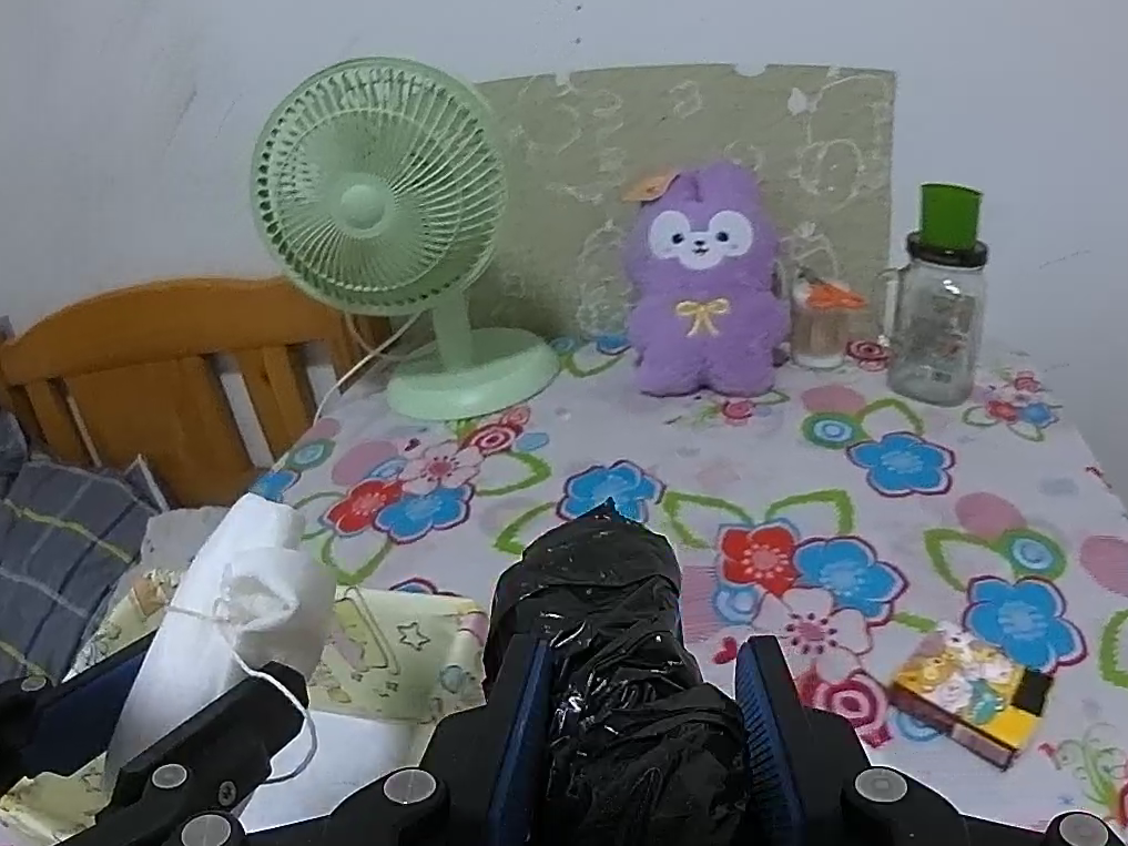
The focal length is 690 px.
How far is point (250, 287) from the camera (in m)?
0.72
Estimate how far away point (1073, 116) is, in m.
0.52
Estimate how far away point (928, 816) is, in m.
0.07
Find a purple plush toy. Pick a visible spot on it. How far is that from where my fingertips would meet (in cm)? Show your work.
Where the fingertips would meet: pixel (648, 672), depth ≈ 12.9 cm
Purple plush toy: pixel (700, 256), depth ≈ 57.2 cm
Forward = object depth - fingertip depth = 57.2 - 12.9 = 44.3 cm
Right of the fingertips ≈ 4.9 cm
Down from the fingertips ≈ -23.4 cm
Total distance = √(forward² + right² + down²) = √(44.3² + 4.9² + (-23.4)²) = 50.3 cm
